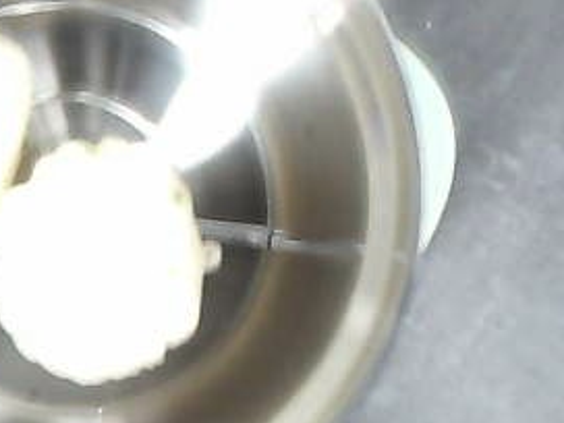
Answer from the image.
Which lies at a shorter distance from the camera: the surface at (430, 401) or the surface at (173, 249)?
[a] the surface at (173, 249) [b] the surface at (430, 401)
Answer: [a]
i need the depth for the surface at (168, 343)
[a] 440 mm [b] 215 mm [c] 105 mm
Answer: [b]
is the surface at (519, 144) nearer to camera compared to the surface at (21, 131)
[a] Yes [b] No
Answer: [b]
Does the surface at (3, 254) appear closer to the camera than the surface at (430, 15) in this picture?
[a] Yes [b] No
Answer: [a]
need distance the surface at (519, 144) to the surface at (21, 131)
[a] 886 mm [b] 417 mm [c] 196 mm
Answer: [c]
